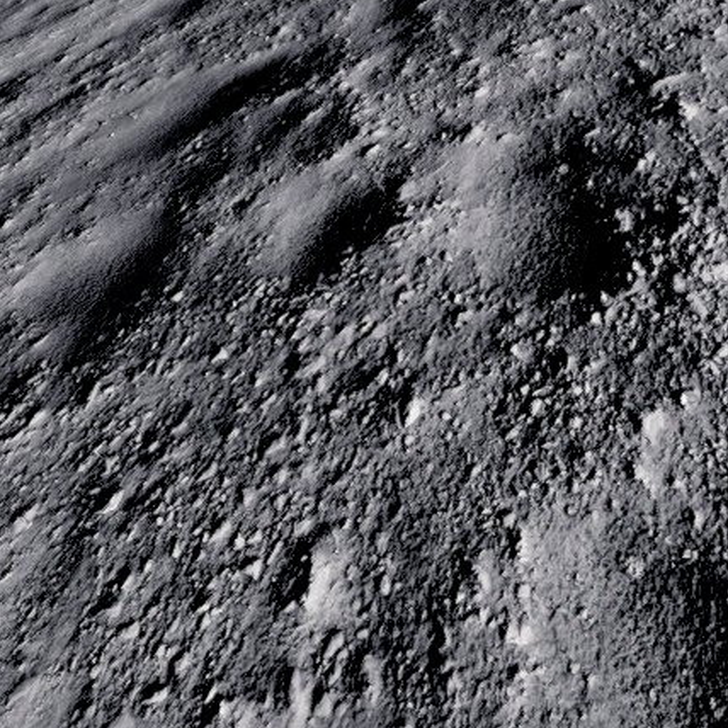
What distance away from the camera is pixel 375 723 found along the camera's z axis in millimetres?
1385

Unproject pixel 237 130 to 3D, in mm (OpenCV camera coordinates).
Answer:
(-774, -1473, 3403)

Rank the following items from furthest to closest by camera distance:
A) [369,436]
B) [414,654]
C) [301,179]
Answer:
[301,179]
[369,436]
[414,654]

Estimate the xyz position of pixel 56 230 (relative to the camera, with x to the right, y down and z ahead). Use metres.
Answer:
(-1.78, -0.81, 3.42)

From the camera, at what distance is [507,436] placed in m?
1.63

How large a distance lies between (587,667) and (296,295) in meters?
1.65

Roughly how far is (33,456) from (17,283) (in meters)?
1.31

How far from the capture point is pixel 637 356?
1609 millimetres

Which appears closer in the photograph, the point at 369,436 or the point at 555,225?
the point at 369,436

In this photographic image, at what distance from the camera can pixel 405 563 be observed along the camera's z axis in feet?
5.10

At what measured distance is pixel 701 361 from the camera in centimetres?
152

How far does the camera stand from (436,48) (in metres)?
3.15

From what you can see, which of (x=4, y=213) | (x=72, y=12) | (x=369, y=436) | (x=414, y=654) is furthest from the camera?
(x=72, y=12)

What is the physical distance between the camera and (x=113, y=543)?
1.97 meters

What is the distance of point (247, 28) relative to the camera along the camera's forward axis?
14.5ft

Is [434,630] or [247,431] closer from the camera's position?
[434,630]

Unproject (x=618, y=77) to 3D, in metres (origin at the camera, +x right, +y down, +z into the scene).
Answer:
(1.24, -1.39, 2.39)

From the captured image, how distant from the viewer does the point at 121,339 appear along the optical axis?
2583 millimetres

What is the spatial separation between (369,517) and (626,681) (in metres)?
0.76

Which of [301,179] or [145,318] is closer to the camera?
[145,318]

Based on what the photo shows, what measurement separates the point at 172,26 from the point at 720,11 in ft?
15.4

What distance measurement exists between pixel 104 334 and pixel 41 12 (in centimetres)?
671

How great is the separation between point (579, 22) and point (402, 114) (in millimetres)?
1146
